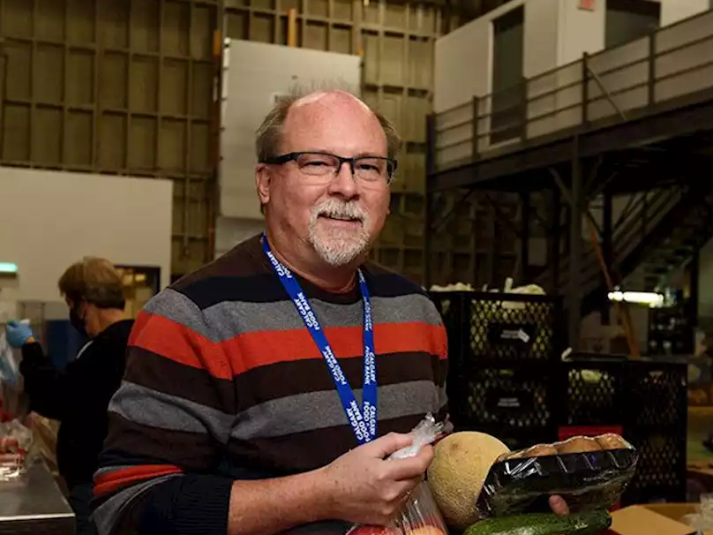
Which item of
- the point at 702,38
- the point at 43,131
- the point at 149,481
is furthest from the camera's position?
the point at 43,131

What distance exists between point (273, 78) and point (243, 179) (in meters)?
1.46

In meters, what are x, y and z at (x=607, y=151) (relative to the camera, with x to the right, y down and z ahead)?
(2.80, -1.29, 10.00)

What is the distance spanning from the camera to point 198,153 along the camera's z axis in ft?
43.2

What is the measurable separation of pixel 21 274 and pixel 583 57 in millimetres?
6538

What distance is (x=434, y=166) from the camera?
13702mm

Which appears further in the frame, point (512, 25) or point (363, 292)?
point (512, 25)

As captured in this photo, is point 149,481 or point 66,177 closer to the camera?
point 149,481

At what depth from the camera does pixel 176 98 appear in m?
13.1

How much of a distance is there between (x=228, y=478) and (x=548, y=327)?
2.80 meters

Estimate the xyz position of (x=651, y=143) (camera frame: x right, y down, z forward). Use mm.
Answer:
(3191, -1340, 9692)

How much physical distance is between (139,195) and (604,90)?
5163 mm

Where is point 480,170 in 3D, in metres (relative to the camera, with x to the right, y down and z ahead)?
(1.72, -1.34, 12.55)

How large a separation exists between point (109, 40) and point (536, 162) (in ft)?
20.2

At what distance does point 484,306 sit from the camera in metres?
3.85

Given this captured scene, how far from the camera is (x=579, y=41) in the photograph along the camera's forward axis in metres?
10.9

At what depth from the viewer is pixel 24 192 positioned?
31.7ft

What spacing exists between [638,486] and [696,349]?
936cm

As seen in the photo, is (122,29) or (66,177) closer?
(66,177)

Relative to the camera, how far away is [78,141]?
12680mm

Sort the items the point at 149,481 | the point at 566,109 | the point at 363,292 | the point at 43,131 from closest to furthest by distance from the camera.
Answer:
the point at 149,481
the point at 363,292
the point at 566,109
the point at 43,131

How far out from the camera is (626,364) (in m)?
4.13

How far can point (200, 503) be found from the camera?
4.04 ft
